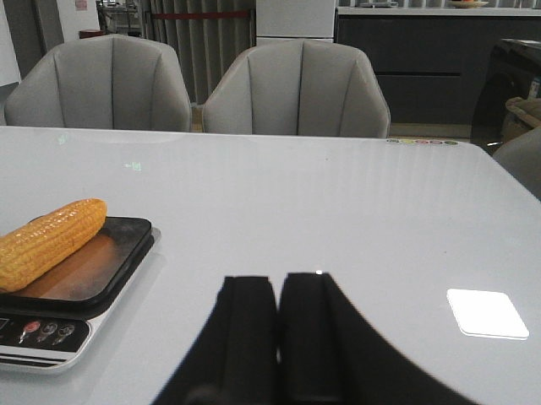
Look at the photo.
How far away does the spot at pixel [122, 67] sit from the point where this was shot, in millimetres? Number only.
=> 1172
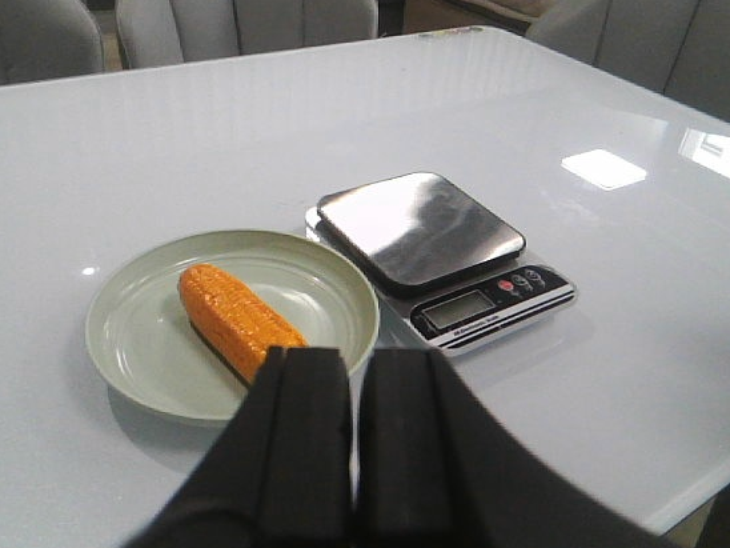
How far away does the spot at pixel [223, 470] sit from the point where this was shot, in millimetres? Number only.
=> 80
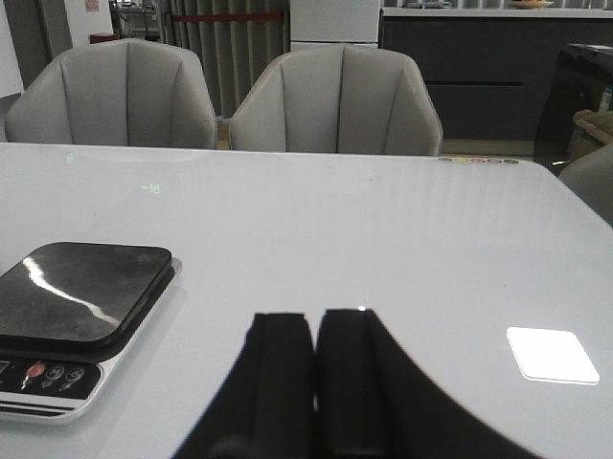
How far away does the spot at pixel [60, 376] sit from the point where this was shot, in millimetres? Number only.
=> 326
